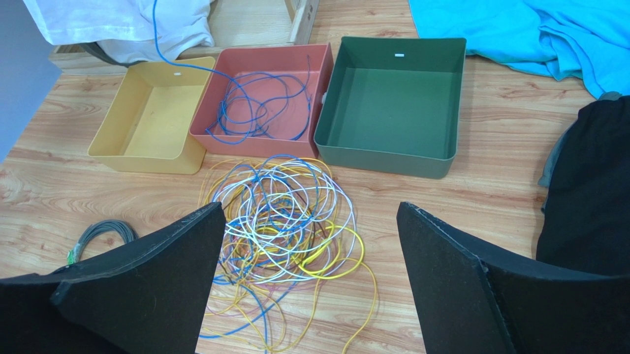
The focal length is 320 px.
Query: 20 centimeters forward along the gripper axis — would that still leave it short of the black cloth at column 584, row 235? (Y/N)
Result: N
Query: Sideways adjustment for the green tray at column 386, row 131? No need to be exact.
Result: 11 centimeters to the right
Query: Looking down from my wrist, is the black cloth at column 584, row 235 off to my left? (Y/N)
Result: N
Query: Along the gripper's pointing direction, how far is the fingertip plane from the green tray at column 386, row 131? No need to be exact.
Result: about 28 centimeters
